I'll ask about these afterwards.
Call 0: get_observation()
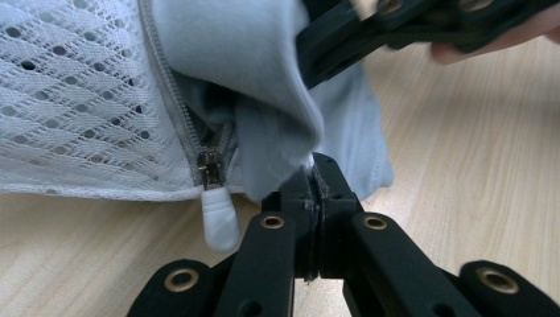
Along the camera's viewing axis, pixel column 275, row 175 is 0.09 metres out.
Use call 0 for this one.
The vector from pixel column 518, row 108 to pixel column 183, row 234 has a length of 0.26 metres.
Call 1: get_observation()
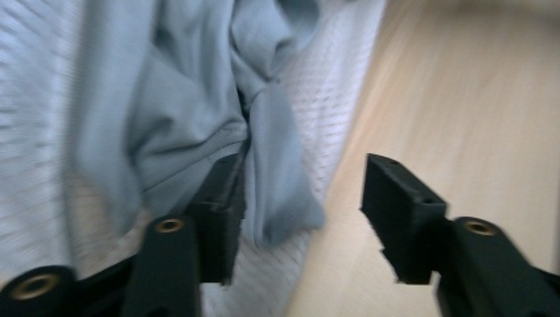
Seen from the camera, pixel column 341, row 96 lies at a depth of 0.19 metres.
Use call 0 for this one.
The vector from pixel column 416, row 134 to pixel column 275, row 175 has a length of 0.13 metres.
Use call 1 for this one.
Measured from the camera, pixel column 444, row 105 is 0.20 metres away.
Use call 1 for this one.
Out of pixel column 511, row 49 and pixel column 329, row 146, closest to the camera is pixel column 329, row 146.
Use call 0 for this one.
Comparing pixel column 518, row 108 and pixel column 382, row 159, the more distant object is pixel column 518, row 108.
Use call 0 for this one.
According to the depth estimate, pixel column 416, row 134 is 0.18 metres from the camera.
